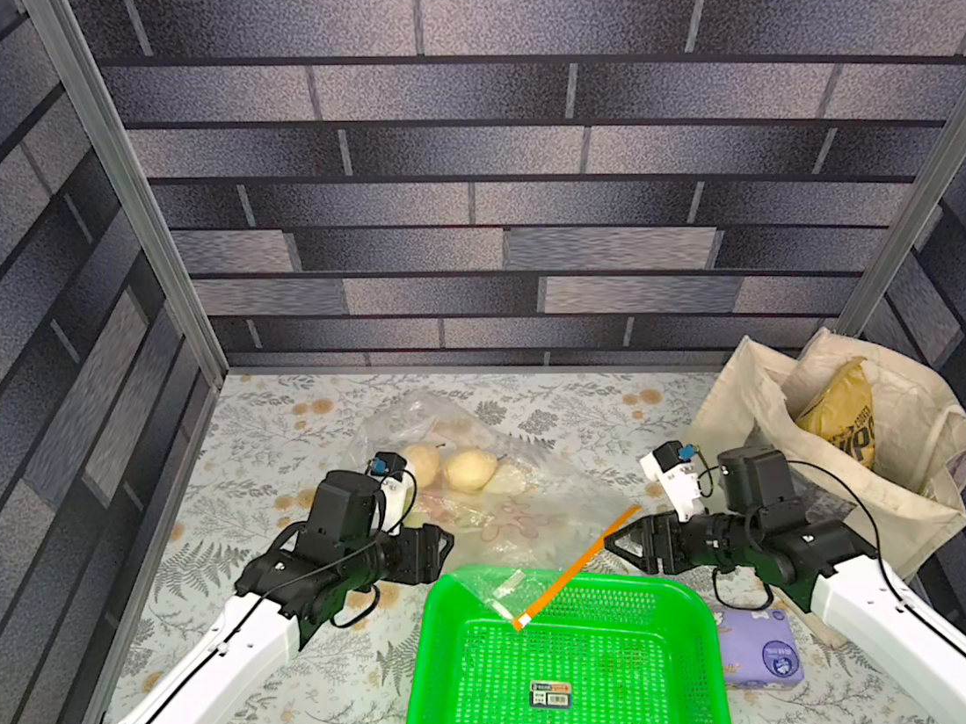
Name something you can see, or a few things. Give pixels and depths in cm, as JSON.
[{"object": "purple tissue pack", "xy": [761, 647], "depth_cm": 82.8}]
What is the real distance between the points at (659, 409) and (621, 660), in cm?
48.3
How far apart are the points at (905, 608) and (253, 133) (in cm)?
97.1
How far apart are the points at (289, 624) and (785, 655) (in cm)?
63.2
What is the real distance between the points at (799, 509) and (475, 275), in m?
0.68
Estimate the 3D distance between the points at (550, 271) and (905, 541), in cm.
67.1
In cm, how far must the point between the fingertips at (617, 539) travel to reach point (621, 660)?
19.5
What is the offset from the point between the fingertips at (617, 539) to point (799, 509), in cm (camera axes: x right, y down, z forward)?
15.0, -6.0, -16.3
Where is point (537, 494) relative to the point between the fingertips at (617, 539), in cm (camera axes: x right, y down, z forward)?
-8.3, -3.3, 24.2
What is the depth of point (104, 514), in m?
0.92
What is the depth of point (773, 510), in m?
0.63
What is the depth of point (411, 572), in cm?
71.6
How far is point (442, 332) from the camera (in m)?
1.21
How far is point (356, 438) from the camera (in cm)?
101.0
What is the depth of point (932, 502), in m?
0.71
